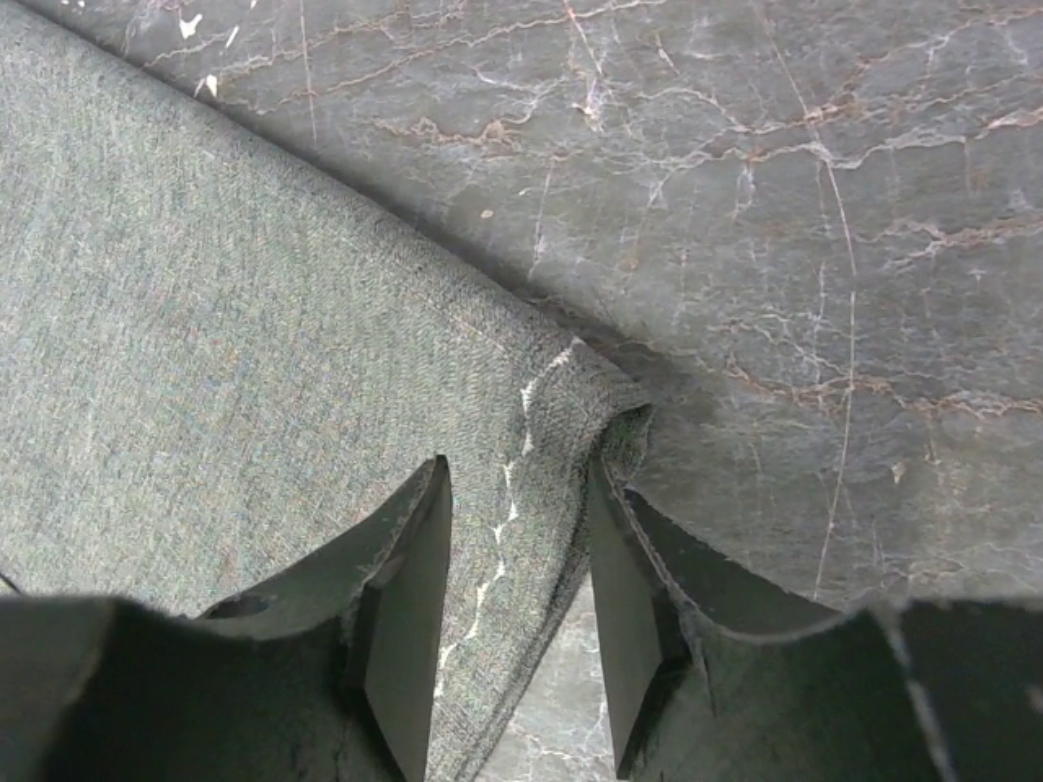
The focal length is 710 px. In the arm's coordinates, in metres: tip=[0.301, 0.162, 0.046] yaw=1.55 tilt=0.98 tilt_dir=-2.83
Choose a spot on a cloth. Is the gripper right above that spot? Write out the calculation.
Cloth: pixel (167, 351)
Spot straight below the gripper: (563, 463)
Error right in the image ≈ -0.161 m
Error up in the image ≈ 0.033 m
Image right, in the arm's axes = (cos(yaw), sin(yaw)) = (cos(1.55), sin(1.55)) = (0.021, 1.000)
Image up, in the arm's axes = (-sin(yaw), cos(yaw)) = (-1.000, 0.021)
Move = error right · image right + error up · image up = -0.161 · (0.021, 1.000) + 0.033 · (-1.000, 0.021) = (-0.036, -0.160) m
Target = tip + move = (0.301, 0.162) + (-0.036, -0.160) = (0.265, 0.002) m
Distance to move = √((-0.036)² + (-0.160)²) = 0.164 m
Lined up (within 0.02 m)? 0.164 ≥ 0.02, so no
